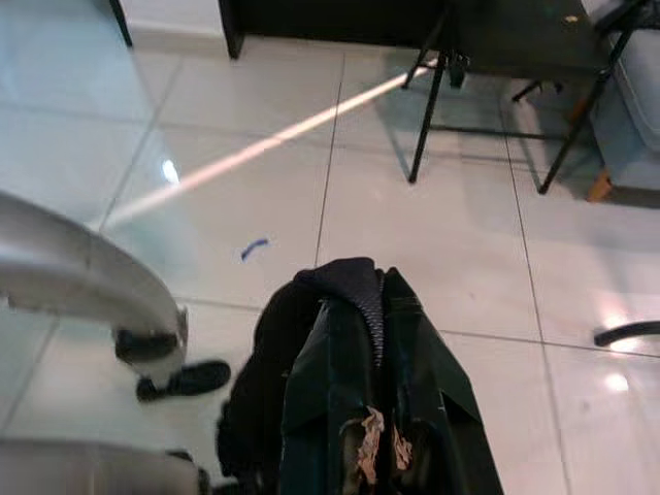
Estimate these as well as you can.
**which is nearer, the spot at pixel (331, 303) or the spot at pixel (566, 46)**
the spot at pixel (331, 303)

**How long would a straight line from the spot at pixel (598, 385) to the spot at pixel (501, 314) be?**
approx. 0.240m

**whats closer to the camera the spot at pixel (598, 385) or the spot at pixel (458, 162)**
the spot at pixel (598, 385)

